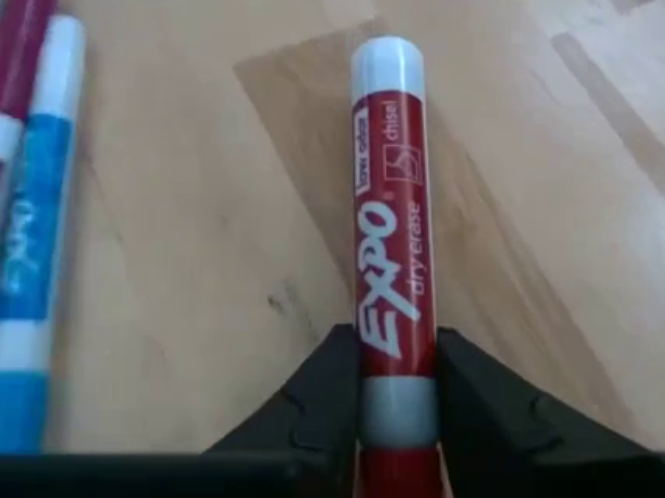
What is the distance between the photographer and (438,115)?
142 mm

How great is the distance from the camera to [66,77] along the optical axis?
0.127 metres

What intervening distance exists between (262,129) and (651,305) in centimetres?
11.2

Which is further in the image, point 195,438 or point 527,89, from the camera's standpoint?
point 527,89

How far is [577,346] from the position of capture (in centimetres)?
12.1

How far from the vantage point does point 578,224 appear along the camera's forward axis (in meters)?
0.133

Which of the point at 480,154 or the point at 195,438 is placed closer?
the point at 195,438

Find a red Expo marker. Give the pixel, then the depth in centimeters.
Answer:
[390,246], 10.1 centimeters

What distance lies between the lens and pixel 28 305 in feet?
0.346

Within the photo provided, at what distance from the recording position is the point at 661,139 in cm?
14.4

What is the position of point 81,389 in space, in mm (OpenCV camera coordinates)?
(-55, 31, 111)

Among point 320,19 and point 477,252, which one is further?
point 320,19

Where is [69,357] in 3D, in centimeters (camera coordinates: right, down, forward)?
(-5.8, 2.4, 11.3)

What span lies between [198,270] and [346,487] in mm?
72

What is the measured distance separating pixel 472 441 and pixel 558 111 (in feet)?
0.358

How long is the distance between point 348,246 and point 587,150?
76mm

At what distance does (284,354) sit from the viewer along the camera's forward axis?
116 mm

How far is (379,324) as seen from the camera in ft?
0.316
